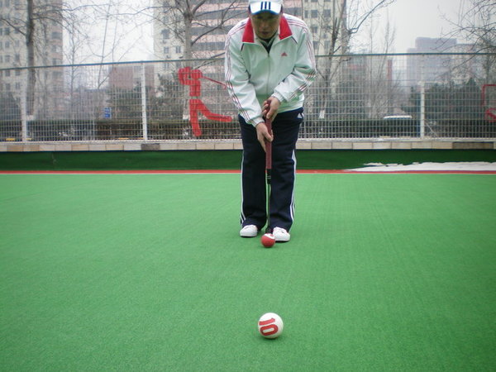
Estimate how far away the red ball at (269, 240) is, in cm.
293.0
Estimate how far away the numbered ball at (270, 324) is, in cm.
163.0
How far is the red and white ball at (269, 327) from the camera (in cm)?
163.0
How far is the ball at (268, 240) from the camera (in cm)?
293.0
